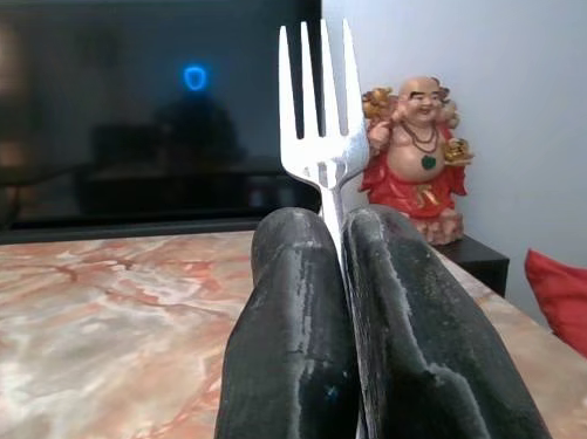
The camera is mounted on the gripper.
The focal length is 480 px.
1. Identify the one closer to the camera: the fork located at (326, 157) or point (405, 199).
The fork located at (326, 157)
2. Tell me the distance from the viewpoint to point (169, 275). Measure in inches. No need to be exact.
28 in
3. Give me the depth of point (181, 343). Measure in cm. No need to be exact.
50 cm
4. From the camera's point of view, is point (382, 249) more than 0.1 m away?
No
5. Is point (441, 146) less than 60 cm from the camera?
No
